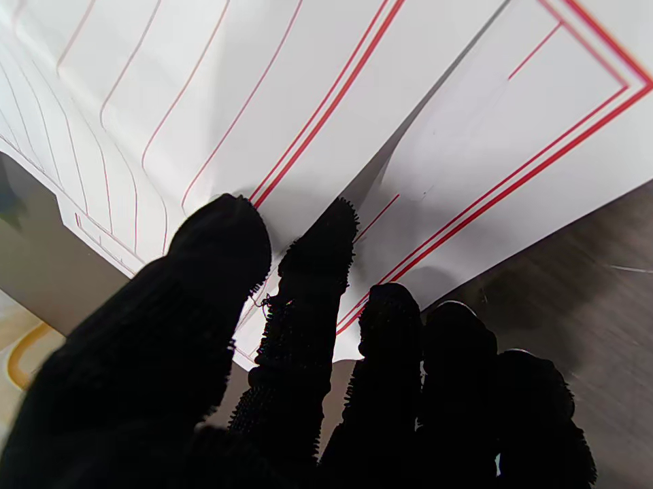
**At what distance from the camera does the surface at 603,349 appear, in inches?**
Roughly 4.1 inches.

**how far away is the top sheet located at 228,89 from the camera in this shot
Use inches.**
About 4.3 inches from the camera.

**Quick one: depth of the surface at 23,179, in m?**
Maybe 0.228 metres.

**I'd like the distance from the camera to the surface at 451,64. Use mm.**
Roughly 78 millimetres from the viewpoint.

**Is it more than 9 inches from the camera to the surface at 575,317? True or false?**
false

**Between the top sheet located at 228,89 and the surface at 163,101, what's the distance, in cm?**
Close to 2.9 centimetres.

